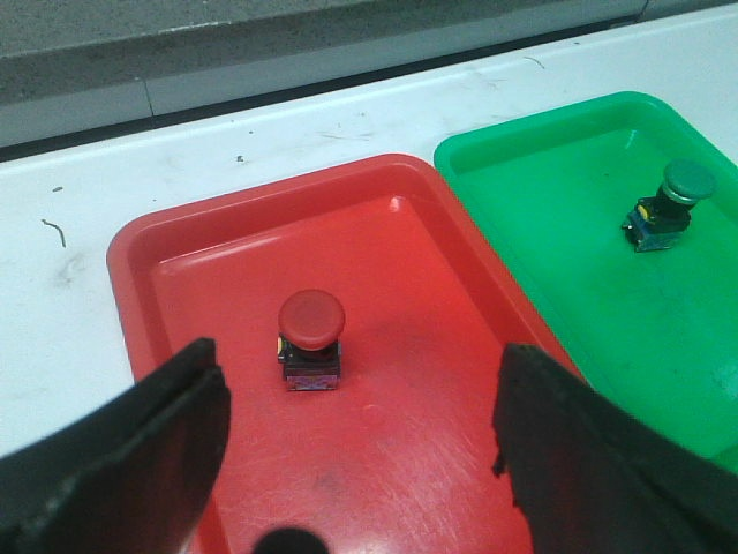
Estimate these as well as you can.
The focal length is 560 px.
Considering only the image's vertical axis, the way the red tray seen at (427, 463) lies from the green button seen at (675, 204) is down.
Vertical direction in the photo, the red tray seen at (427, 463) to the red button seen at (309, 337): up.
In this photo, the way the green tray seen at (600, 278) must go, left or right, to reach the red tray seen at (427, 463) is left.
